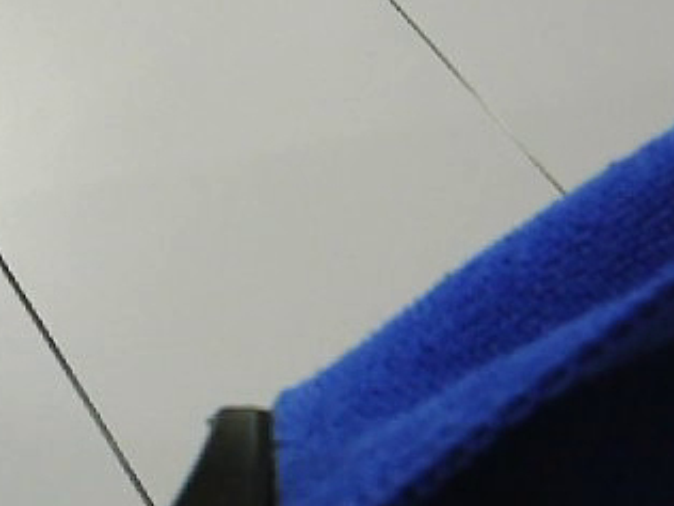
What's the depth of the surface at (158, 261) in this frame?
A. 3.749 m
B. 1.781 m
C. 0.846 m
C. 0.846 m
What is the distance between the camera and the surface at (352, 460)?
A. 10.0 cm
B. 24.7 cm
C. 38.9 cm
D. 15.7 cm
A. 10.0 cm
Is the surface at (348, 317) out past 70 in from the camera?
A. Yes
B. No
B. No
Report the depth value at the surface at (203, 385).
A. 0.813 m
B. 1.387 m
A. 0.813 m
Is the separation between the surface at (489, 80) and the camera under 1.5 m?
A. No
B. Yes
B. Yes
